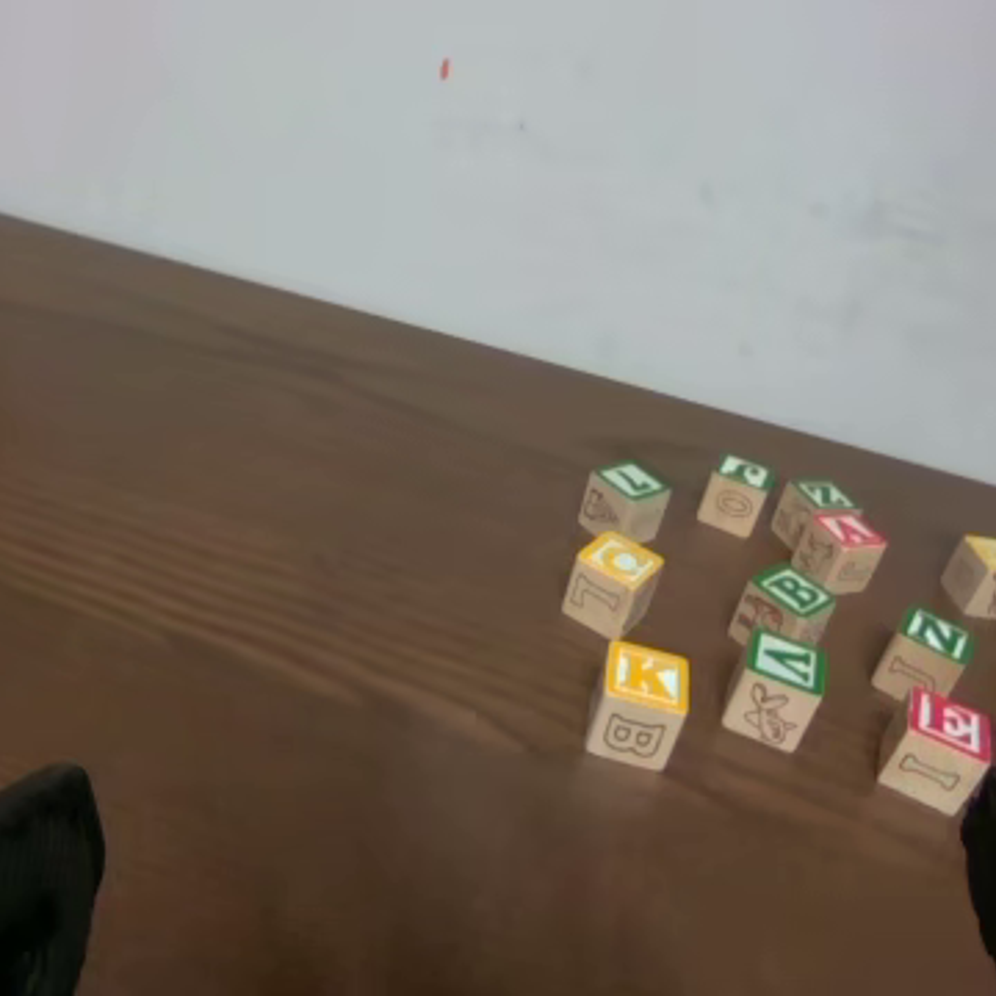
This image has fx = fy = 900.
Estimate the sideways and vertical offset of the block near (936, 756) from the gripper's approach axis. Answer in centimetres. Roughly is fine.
Right by 15 centimetres, down by 16 centimetres.
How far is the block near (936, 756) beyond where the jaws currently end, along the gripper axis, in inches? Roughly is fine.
7 inches.
